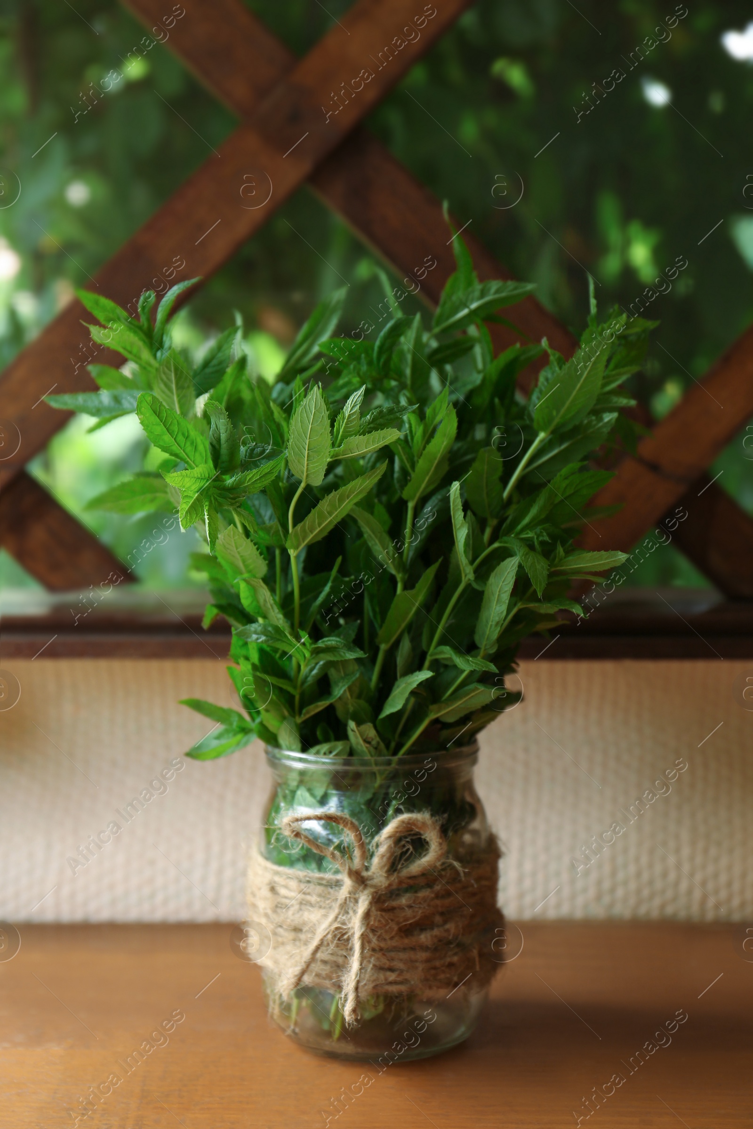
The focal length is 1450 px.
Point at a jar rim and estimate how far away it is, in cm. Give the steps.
Location: (368, 761)
Edges: (267, 759), (476, 759)
Size in pixels = 476 - 267 = 209 px
Actual size ≈ 7.2 cm
Distance = focal length · actual size / size in pixels = 1450 · 7.2 / 209 = 50.0 cm
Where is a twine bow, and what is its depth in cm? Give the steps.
Location: (361, 886)
Edges: (289, 992), (395, 816)
Size in pixels = √((395 - 289)² + (992 - 816)²) = 205 px
Actual size ≈ 6.9 cm
Distance = focal length · actual size / size in pixels = 1450 · 6.9 / 205 = 48.8 cm
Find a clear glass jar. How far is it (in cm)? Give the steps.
Location: (372, 816)
Edges: (372, 760), (378, 1062)
Size in pixels = √((378 - 372)² + (1062 - 760)²) = 302 px
Actual size ≈ 10.5 cm
Distance = focal length · actual size / size in pixels = 1450 · 10.5 / 302 = 50.4 cm
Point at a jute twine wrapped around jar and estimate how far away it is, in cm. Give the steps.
Location: (377, 916)
Edges: (251, 913), (504, 920)
Size in pixels = √((504 - 251)² + (920 - 913)²) = 253 px
Actual size ≈ 8.6 cm
Distance = focal length · actual size / size in pixels = 1450 · 8.6 / 253 = 49.3 cm
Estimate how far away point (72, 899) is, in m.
0.64
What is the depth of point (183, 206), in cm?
62.7
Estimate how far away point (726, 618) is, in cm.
62.1
